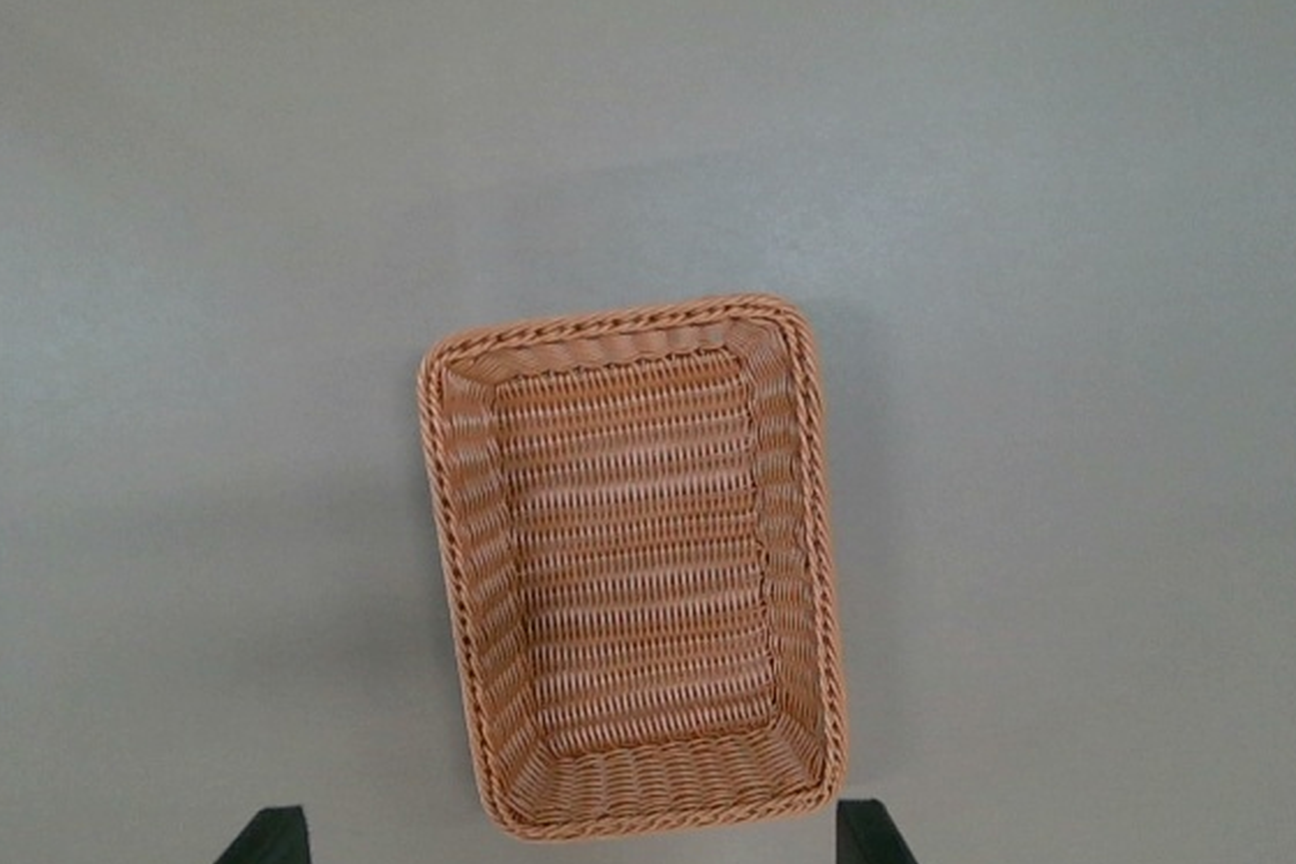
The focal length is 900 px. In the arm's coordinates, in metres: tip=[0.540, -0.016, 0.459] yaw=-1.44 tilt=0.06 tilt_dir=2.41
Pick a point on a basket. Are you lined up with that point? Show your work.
Basket: at (624, 460)
Spot straight below the gripper: (643, 478)
Error right in the image ≈ -0.013 m
Error up in the image ≈ 0.012 m
Image right, in the arm's axes = (cos(yaw), sin(yaw)) = (cos(-1.44), sin(-1.44)) = (0.130, -0.991)
Image up, in the arm's axes = (-sin(yaw), cos(yaw)) = (0.991, 0.130)
Move = error right × image right + error up × image up = -0.013 × (0.130, -0.991) + 0.012 × (0.991, 0.130) = (0.010, 0.014) m
Target = tip + move = (0.540, -0.016) + (0.010, 0.014) = (0.550, -0.002) m
Length of the move = √(0.010² + 0.014²) = 0.017 m
Lined up (within 0.02 m)? 0.017 < 0.02, so yes
